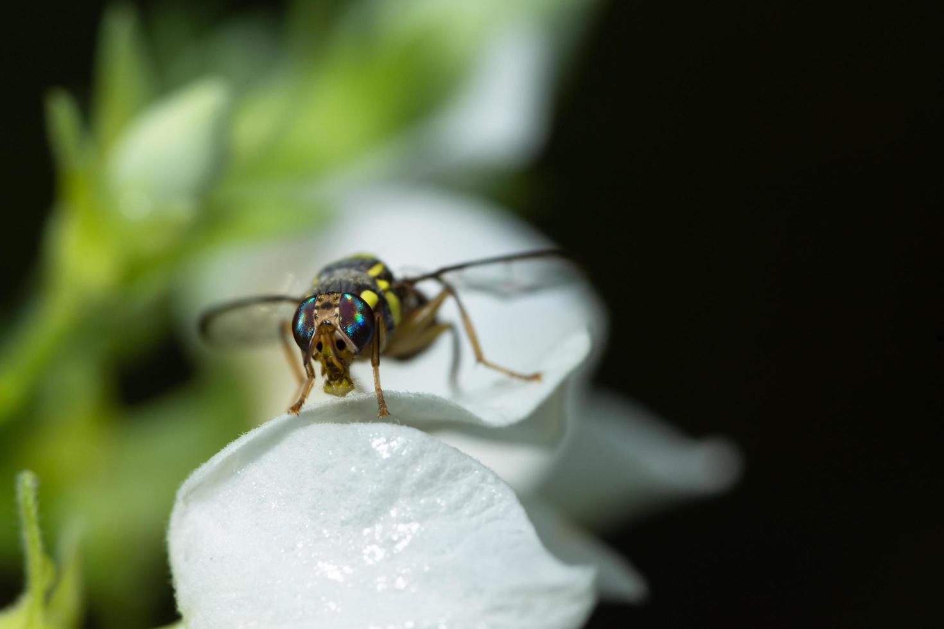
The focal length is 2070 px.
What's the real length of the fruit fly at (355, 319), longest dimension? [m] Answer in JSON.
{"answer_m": 0.012}
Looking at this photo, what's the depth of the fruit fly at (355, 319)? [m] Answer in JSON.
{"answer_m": 0.065}
